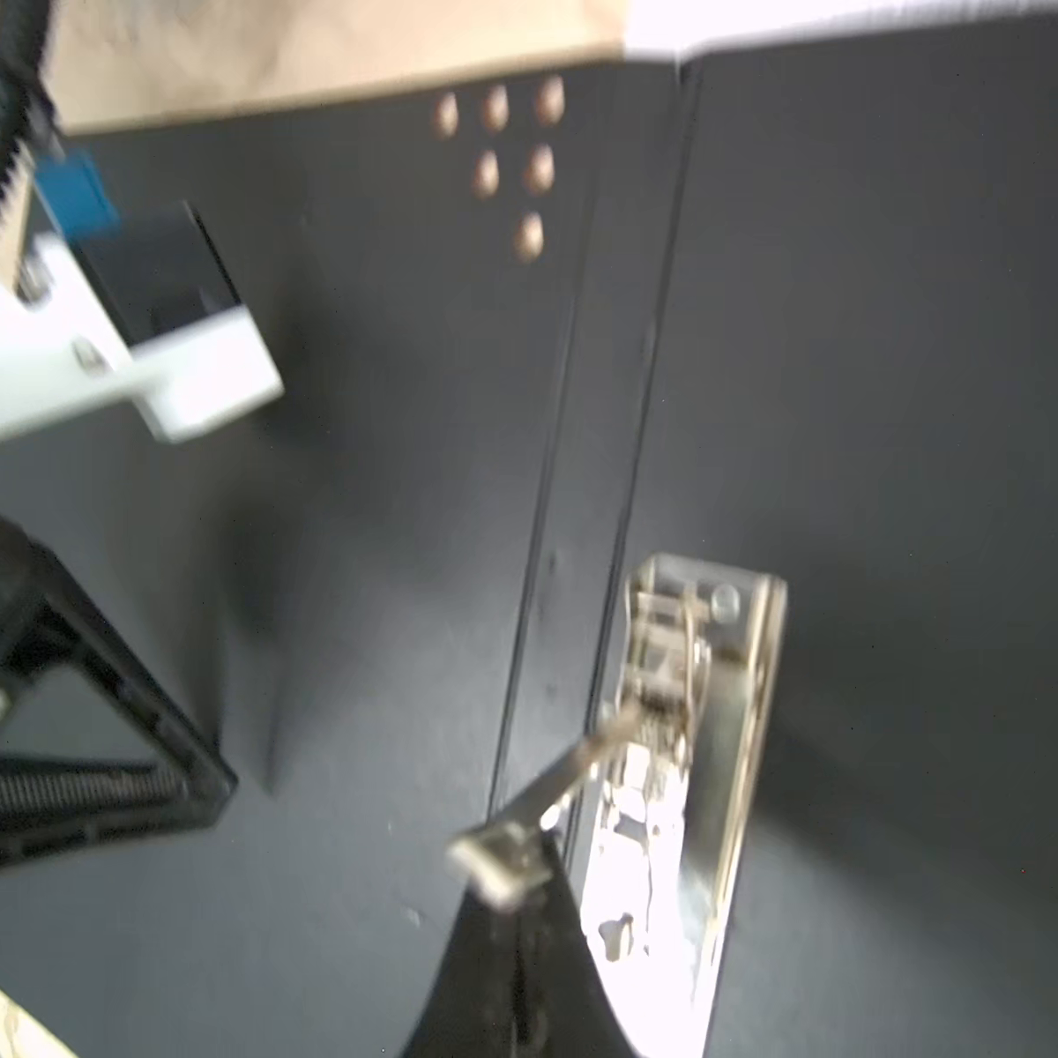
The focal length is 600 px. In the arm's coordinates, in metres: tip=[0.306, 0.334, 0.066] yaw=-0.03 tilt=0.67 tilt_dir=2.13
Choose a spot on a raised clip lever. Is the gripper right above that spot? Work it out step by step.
Raised clip lever: pixel (507, 861)
Going straight down, the gripper lands at: (592, 777)
Gap right in the picture ≈ 0.005 m, after correcting for the viewing angle (in raw pixels, the point is left of the landing spot)
Gap up in the picture ≈ 0.006 m, after correcting for the viewing angle (in raw pixels, the point is below the landing spot)
Picture right, in the arm's axes = (cos(yaw), sin(yaw)) = (cos(-0.03), sin(-0.03)) = (1.000, -0.030)
Picture up, in the arm's axes = (-sin(yaw), cos(yaw)) = (0.030, 1.000)
Move = gap right * picture right + gap up * picture up = 0.005 * (1.000, -0.030) + 0.006 * (0.030, 1.000) = (0.005, 0.006) m
New position = tip + move = (0.306, 0.334) + (0.005, 0.006) = (0.311, 0.340) m
Length of the move = sqrt(0.005^2 + 0.006^2) = 0.008 m
Lined up (within 0.02 m)? 0.008 < 0.02, so yes
